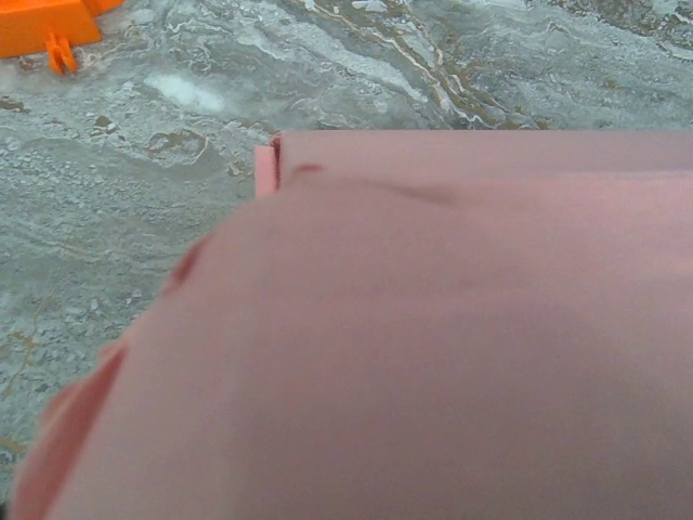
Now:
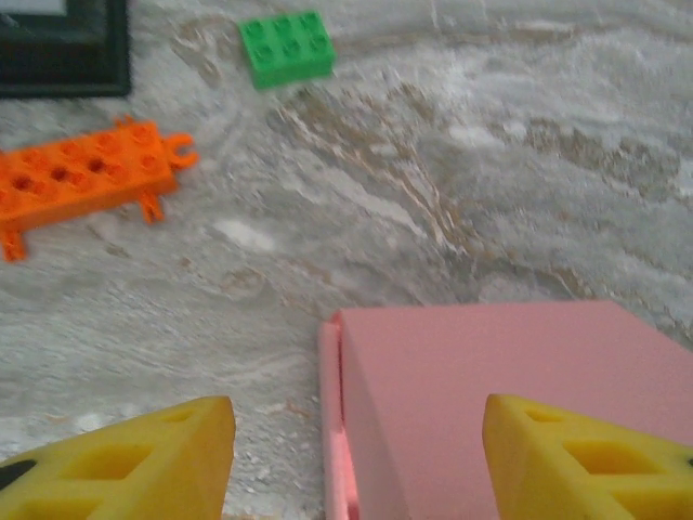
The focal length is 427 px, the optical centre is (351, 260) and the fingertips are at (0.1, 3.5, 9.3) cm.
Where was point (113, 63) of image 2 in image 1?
out of view
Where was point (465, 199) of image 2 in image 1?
[477, 62]
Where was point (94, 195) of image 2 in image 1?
out of view
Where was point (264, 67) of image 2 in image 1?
out of view
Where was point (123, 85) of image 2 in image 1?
out of view
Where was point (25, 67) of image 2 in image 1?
out of view
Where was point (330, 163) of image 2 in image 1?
[300, 16]
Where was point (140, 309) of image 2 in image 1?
[35, 174]
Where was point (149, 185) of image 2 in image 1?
[55, 20]
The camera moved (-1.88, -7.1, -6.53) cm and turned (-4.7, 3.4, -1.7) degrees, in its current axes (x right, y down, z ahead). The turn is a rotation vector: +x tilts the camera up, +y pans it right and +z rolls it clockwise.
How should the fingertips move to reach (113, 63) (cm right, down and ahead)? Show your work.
In image 1: out of view, so can't triangulate
Depth by eye ≈ 21.8 cm
Right of the camera ≈ -12.4 cm
Down from the camera ≈ -10.2 cm
Offset = (right, down, depth) - fingertips = (-12.4, -10.2, 21.8) - (0.1, 3.5, 9.3) = (-12.5, -13.7, 12.5) cm
If I closed now, would that point be between the fingertips? no
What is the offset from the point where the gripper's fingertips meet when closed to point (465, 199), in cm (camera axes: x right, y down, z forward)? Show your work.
In image 1: (477, 62)
Lens distortion: small
Corrected for the turn = (477, 62) rotated by (4.7, -3.4, 1.7) degrees = (461, 25)
Disparity in y = 25 - 199 = -174 px
Pixels from centre = 25 - 260 = -235 px
Depth = (focal length · move down - pixels from centre · move ahead) / disparity = (427 · (-7.1) - (-235) · (-6.53)) / (-174) = (-3031.7 - 1534.55) / (-174) = -4566.25 / (-174) = 26.2 cm
Right of the camera = (x - centre x) · depth / focal length = (465 - 351) · 26.2 / 427 = 7.0 cm
Down from the camera = (y - centre y) · depth / focal length = (199 - 260) · 26.2 / 427 = -3.7 cm
Offset = (right, down, depth) - fingertips = (7.0, -3.7, 26.2) - (0.1, 3.5, 9.3) = (6.9, -7.2, 16.9) cm
If I closed now, would that point be between the fingertips? no
